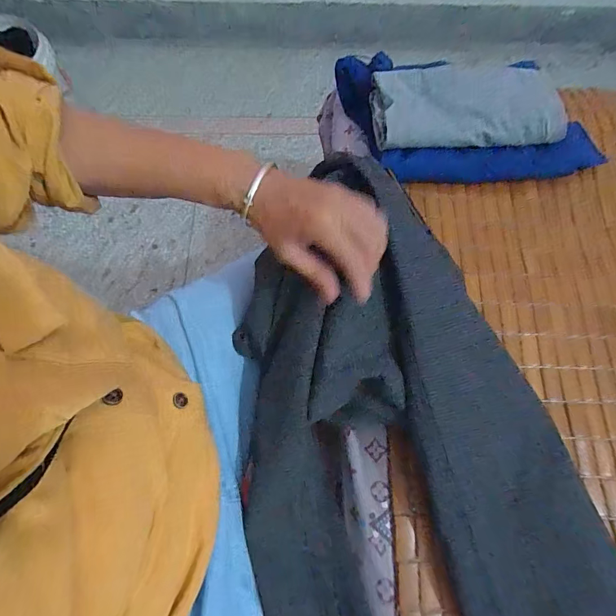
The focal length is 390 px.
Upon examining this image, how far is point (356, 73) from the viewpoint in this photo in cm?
57.5

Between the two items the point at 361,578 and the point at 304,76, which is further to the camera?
the point at 304,76

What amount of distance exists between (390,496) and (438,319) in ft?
0.65

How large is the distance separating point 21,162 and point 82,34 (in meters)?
1.41

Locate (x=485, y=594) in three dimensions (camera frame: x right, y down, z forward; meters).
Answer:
(0.169, 0.272, 0.368)

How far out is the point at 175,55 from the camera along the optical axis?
1.35 m

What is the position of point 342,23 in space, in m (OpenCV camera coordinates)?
(0.120, -0.995, 1.356)

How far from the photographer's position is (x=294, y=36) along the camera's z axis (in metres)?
1.37

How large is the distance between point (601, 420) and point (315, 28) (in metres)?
1.47

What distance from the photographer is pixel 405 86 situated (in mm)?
548

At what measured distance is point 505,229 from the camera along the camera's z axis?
1.783 feet

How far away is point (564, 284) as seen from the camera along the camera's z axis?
519 millimetres

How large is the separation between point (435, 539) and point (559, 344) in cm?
28.6

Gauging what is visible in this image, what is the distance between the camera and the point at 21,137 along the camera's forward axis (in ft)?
0.91

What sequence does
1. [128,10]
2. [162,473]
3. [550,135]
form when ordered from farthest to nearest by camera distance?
1. [128,10]
2. [550,135]
3. [162,473]

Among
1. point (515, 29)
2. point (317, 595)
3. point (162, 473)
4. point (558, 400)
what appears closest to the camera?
point (162, 473)

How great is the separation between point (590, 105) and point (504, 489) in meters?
0.64

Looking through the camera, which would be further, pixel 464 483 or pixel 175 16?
pixel 175 16

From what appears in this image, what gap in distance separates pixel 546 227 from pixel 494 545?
413 mm

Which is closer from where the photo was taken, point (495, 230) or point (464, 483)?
point (464, 483)

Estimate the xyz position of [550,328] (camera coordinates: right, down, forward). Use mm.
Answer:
(312, 27, 499)

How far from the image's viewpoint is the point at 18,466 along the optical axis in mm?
143

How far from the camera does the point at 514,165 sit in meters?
0.56
